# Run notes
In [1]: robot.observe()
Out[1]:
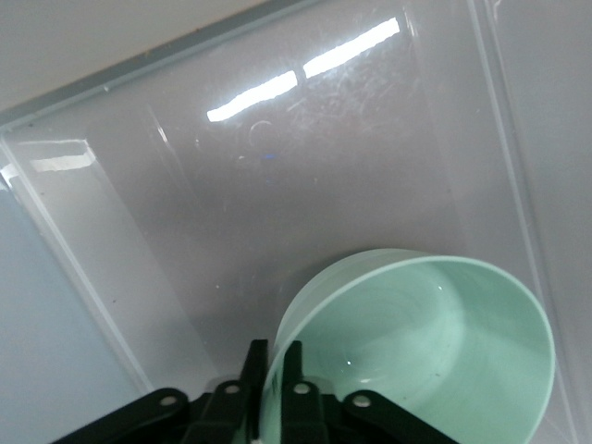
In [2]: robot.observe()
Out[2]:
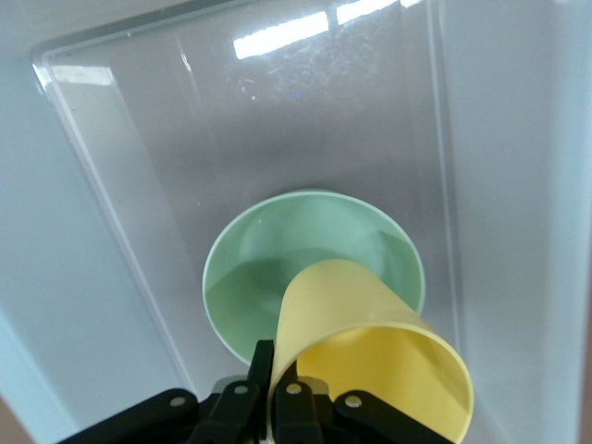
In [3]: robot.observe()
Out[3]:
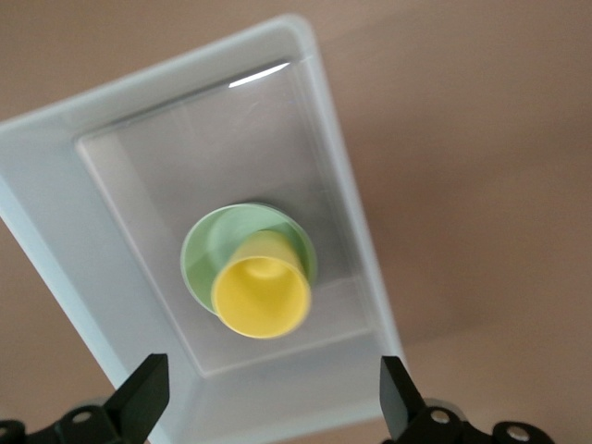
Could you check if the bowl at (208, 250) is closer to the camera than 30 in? Yes
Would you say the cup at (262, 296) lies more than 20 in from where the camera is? No
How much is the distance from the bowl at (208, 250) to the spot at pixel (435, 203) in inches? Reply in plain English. Between the bowl at (208, 250) and the spot at pixel (435, 203), the distance is 9 in.
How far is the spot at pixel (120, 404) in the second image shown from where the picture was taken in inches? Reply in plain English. The z-distance from the camera to the spot at pixel (120, 404) in the second image shown is 8 in.
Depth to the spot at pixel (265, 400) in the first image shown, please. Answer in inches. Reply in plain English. The distance between the lens and the spot at pixel (265, 400) in the first image shown is 5 in.
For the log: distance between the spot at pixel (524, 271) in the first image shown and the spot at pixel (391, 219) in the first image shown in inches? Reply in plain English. Taking depth into account, the spot at pixel (524, 271) in the first image shown and the spot at pixel (391, 219) in the first image shown are 3 in apart.
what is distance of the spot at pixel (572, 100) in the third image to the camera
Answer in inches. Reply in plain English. From the lens, the spot at pixel (572, 100) in the third image is about 12 in away.
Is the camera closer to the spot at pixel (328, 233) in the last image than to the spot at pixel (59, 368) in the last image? Yes
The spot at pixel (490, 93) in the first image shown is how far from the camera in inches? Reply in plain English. Seen from the camera, the spot at pixel (490, 93) in the first image shown lies at a depth of 6 in.
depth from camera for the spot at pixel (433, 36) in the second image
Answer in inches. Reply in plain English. The distance between the lens and the spot at pixel (433, 36) in the second image is 7 in.
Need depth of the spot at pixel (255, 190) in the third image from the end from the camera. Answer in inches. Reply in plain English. Looking through the camera, the spot at pixel (255, 190) in the third image from the end is about 6 in away.
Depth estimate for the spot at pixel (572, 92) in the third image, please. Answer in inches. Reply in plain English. The distance between the lens and the spot at pixel (572, 92) in the third image is 12 in.
